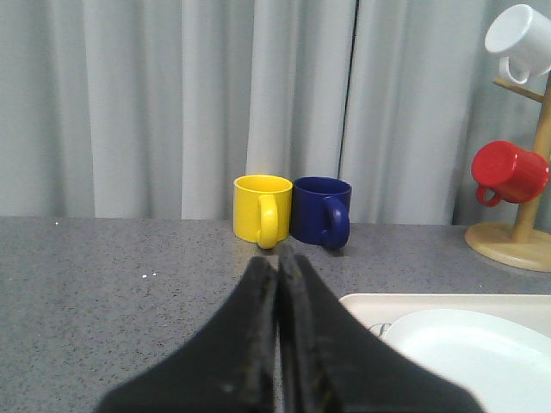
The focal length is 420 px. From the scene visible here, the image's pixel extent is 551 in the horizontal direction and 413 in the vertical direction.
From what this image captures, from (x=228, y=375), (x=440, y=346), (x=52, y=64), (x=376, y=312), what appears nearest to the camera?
(x=228, y=375)

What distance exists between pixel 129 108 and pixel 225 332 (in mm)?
634

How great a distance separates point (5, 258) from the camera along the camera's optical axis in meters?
0.547

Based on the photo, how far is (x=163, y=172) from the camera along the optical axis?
709mm

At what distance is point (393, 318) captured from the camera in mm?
456

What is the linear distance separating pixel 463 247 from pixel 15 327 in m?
0.588

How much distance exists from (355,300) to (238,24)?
0.435 m

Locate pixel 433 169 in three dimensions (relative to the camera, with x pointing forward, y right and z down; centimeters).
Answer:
(69.6, 25.8, -3.0)

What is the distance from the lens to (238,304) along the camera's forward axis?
0.091m

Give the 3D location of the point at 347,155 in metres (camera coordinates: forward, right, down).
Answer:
(0.676, 0.114, -0.051)

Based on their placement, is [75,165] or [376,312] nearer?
[376,312]

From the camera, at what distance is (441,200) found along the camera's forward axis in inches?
27.99

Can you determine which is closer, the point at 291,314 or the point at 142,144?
the point at 291,314

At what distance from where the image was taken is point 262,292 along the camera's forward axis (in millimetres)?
95

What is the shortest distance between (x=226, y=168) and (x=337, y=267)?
255 millimetres

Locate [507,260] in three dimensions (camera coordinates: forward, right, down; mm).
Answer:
(596, 324, 102)

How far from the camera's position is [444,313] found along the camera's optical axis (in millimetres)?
438

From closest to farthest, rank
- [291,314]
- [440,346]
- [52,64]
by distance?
[291,314] → [440,346] → [52,64]

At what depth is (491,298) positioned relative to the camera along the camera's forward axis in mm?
490

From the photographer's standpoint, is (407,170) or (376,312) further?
(407,170)

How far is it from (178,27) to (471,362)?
1.889 feet

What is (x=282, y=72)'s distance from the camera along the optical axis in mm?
645

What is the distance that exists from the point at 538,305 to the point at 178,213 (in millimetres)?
533
